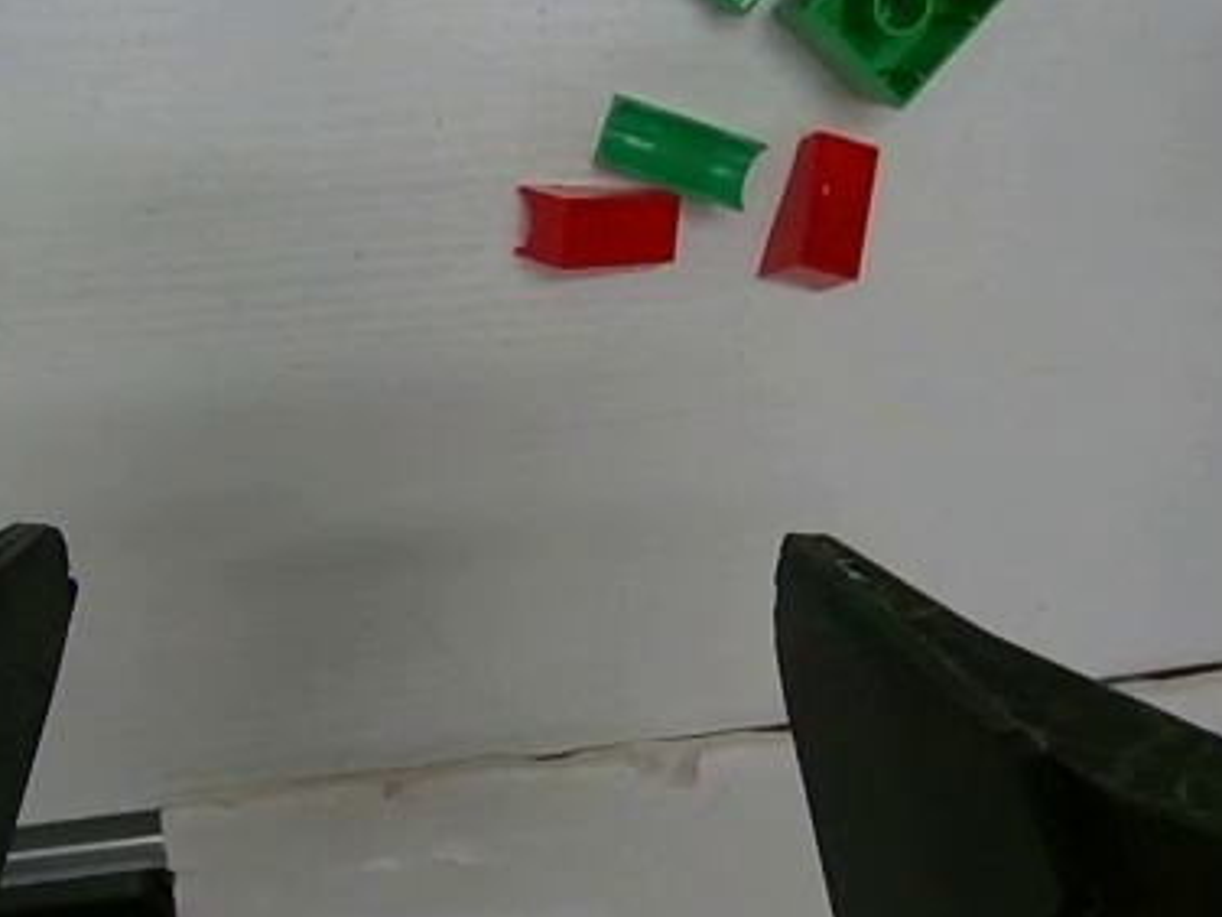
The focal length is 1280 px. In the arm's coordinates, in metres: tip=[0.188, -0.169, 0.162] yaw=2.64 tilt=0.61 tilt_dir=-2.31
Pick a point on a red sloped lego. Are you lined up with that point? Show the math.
Red sloped lego: pixel (820, 225)
Going straight down, the gripper lands at: (335, 294)
Gap right in the picture ≈ 0.110 m
Gap up in the picture ≈ 0.016 m
Picture right, in the arm's axes = (cos(yaw), sin(yaw)) = (cos(2.64), sin(2.64)) = (-0.877, 0.481)
Picture up, in the arm's axes = (-sin(yaw), cos(yaw)) = (-0.481, -0.877)
Move = gap right × picture right + gap up × picture up = 0.110 × (-0.877, 0.481) + 0.016 × (-0.481, -0.877) = (-0.104, 0.039) m
Goal = tip + move = (0.188, -0.169) + (-0.104, 0.039) = (0.084, -0.130) m
Distance to move = √((-0.104)² + 0.039²) = 0.111 m
Lined up (within 0.02 m)? 0.111 ≥ 0.02, so no
